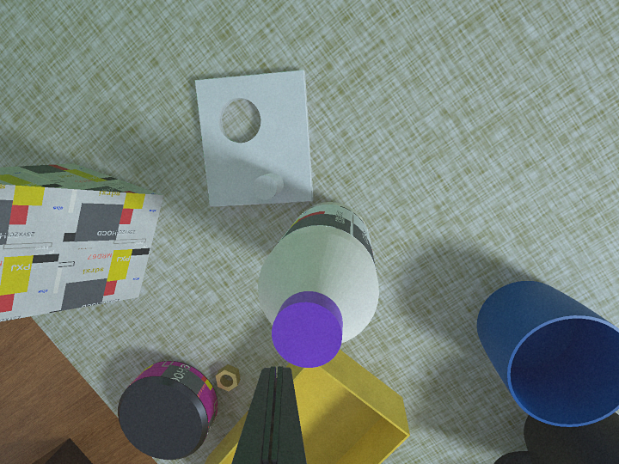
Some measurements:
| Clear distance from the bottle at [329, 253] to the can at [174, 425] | 14.2 cm |
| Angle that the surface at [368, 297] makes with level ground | 59° |
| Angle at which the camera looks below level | 77° |
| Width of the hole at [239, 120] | 3.5 cm |
